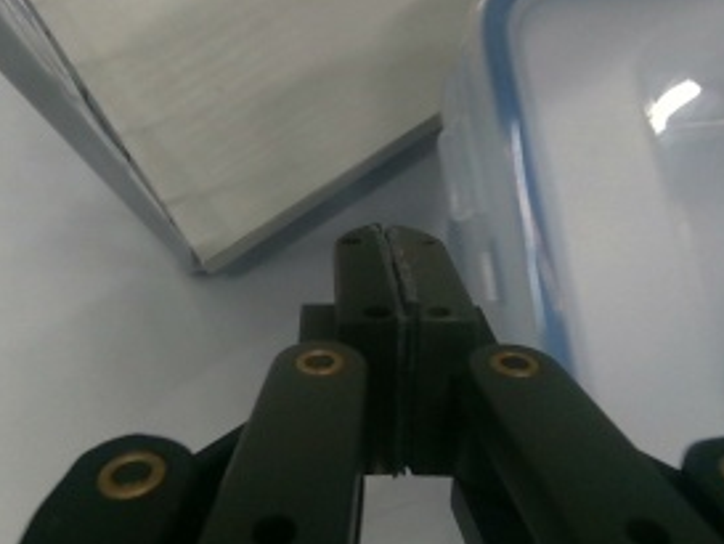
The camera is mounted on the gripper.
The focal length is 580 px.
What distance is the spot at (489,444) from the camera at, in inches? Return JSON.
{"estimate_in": 2.8}
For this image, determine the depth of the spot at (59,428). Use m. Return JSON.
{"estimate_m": 0.148}
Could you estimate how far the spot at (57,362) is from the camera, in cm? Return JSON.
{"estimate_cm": 15.3}
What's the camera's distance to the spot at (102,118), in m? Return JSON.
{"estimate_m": 0.162}
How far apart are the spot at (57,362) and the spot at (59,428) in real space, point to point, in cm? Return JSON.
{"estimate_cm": 1.8}
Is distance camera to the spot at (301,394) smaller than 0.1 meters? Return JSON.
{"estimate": true}
